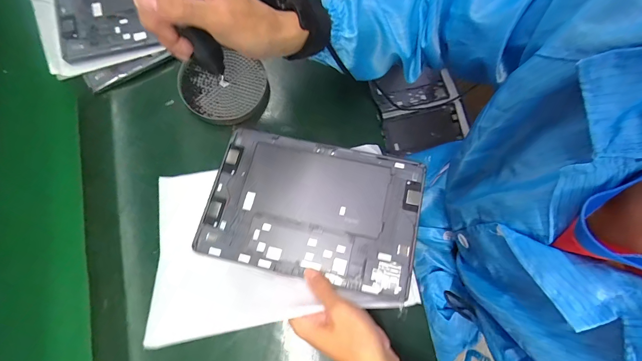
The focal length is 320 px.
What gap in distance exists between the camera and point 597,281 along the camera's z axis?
0.20 meters

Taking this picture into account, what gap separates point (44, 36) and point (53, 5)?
5.2 centimetres

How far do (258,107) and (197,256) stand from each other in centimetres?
20.6

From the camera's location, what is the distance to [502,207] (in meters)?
0.28

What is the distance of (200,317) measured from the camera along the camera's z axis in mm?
324

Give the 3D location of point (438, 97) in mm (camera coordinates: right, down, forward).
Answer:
(372, -264, 1001)

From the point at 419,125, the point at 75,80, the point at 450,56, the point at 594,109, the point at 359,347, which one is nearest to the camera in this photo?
the point at 594,109

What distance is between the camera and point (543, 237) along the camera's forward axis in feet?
0.77

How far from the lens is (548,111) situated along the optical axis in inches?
9.79

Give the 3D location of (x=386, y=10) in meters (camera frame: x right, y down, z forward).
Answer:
(0.070, -0.181, 0.336)

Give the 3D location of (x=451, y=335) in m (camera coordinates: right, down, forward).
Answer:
(0.196, 0.233, 0.473)

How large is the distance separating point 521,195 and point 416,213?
0.13 metres

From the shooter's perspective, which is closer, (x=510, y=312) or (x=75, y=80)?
(x=510, y=312)

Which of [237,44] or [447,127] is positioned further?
[447,127]

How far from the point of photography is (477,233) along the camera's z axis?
319 millimetres

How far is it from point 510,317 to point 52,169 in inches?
21.08

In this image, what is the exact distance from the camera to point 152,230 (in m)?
0.39

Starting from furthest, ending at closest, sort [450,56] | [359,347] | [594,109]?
[450,56] → [359,347] → [594,109]

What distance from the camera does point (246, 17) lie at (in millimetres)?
251

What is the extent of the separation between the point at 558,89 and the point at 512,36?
0.263ft

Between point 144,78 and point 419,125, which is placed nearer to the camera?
point 144,78

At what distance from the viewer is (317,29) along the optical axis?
30.4 centimetres
